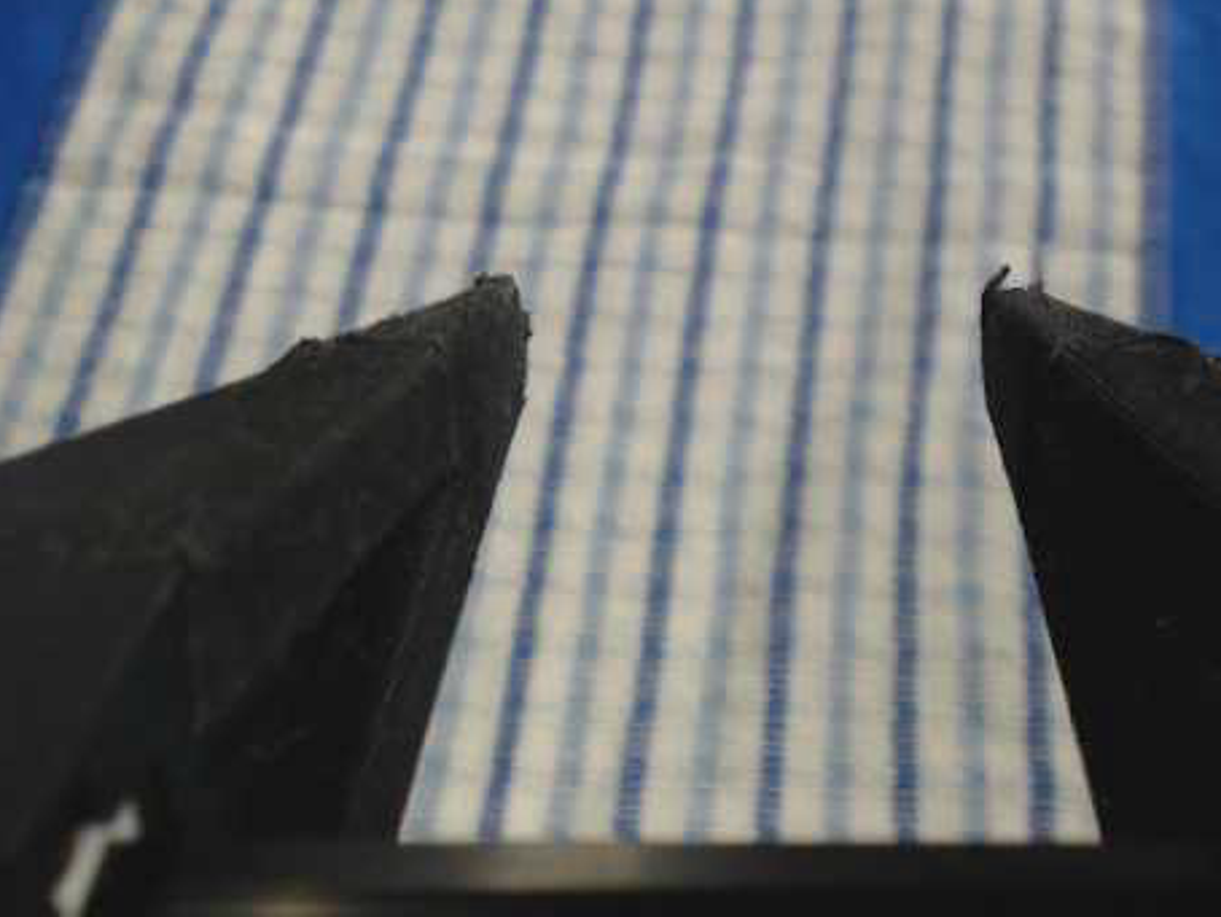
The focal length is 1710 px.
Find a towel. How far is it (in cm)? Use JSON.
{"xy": [692, 141], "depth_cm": 39.8}
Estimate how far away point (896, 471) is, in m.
0.358
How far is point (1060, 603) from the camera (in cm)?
14.0
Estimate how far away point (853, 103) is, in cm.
40.5
